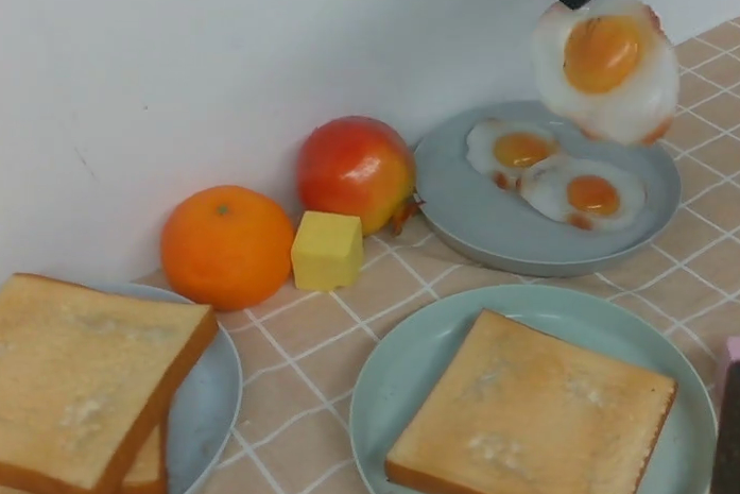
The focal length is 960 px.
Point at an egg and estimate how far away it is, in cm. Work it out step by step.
Location: (602, 53)
Edges: (537, 86), (674, 54)
Size in pixels = √((674 − 537)² + (86 − 54)²) = 141 px
Actual size ≈ 7.1 cm
Distance from the camera = focal length × actual size / size in pixels = 960 × 7.1 / 141 = 48.3 cm
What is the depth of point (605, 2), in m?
0.478
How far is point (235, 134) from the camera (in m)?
0.601
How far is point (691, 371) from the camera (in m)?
0.522
